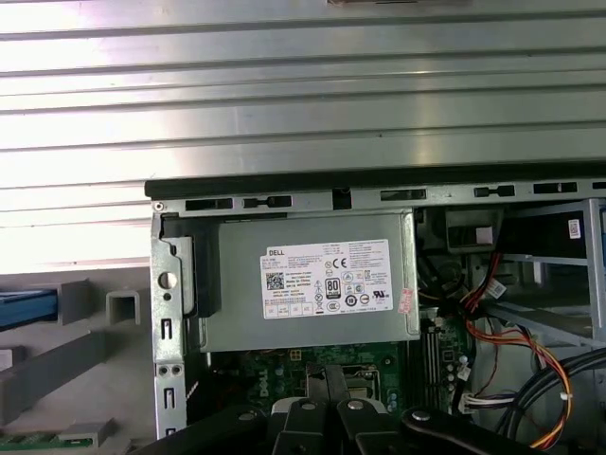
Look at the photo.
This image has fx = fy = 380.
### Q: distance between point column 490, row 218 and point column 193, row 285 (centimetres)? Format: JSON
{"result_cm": 18.1}

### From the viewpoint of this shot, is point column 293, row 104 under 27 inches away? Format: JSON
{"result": true}

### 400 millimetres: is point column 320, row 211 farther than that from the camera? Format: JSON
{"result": false}

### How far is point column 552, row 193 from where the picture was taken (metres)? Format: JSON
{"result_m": 0.219}

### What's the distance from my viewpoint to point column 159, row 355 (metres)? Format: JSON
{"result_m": 0.205}

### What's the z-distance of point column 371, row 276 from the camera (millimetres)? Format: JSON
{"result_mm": 224}

